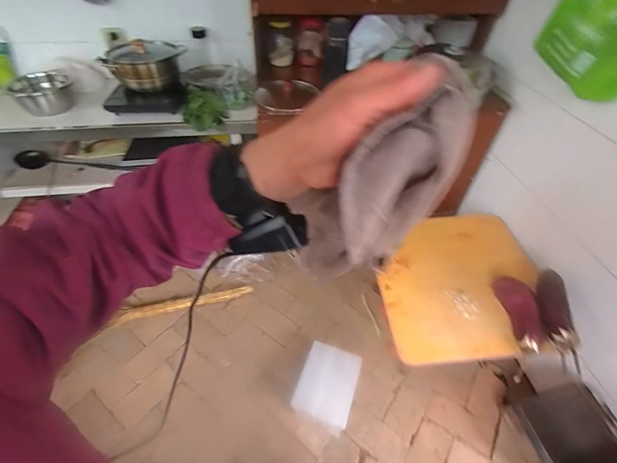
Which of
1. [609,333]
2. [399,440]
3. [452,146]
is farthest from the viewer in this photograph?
[399,440]

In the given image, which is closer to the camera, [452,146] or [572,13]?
[452,146]

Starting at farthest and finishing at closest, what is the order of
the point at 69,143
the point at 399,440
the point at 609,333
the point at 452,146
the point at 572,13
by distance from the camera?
1. the point at 69,143
2. the point at 399,440
3. the point at 609,333
4. the point at 572,13
5. the point at 452,146

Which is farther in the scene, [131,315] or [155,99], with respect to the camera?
[131,315]

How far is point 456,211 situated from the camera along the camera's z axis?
165.6 cm

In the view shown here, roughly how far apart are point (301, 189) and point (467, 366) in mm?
1346

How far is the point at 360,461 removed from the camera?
3.726ft

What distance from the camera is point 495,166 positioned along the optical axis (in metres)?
1.45

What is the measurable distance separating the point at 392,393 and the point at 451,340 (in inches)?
16.03

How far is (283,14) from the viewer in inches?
51.13

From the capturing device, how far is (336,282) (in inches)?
64.65

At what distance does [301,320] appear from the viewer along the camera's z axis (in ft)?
5.05

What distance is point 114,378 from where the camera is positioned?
131.0 centimetres

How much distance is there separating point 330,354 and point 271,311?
0.44 m

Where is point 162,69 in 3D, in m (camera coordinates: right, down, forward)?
(-0.567, -0.627, 1.233)

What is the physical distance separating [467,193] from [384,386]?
1.00 metres

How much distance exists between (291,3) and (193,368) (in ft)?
5.06

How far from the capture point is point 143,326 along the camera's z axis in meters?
1.45

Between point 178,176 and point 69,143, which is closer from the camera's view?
point 178,176

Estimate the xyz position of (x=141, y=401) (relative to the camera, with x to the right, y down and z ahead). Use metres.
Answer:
(-0.674, 0.687, 1.284)

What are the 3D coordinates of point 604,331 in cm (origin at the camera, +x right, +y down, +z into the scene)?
(91.7, 30.9, 98.4)

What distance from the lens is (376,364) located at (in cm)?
135.5
